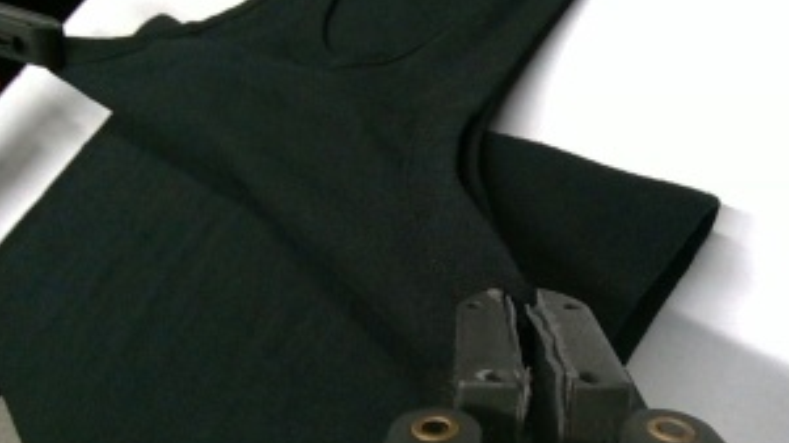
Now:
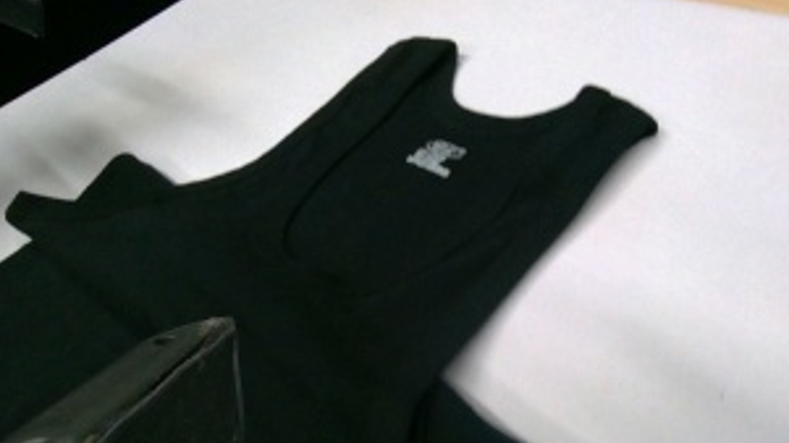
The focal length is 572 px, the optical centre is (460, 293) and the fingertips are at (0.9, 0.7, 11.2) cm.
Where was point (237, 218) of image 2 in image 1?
[271, 31]
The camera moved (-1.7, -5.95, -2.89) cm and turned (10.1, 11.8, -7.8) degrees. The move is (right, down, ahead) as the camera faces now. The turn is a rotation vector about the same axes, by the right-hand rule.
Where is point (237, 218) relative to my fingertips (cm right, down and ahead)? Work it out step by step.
Match in image 1: (271, 31)
Lens distortion: small
With the camera's turn undone = (271, 31) rotated by (-10.1, -11.8, 7.8) degrees = (180, 97)
Shift in y = 97 - 218 = -121 px
Pixels from centre = 97 - 293 = -196 px
Depth = (focal length * move down - pixels from centre * move ahead) / shift = (572 * (-5.95) - (-196) * (-2.89)) / (-121) = (-3403.4 - 566.44) / (-121) = -3969.84 / (-121) = 32.8 cm
Right of the camera = (x - centre x) * depth / focal length = (237 - 460) * 32.8 / 572 = -12.8 cm
Down from the camera = (y - centre y) * depth / focal length = (218 - 293) * 32.8 / 572 = -4.3 cm
Offset = (right, down, depth) - fingertips = (-12.8, -4.3, 32.8) - (0.9, 0.7, 11.2) = (-13.7, -5.0, 21.6) cm
Between the fingers? no
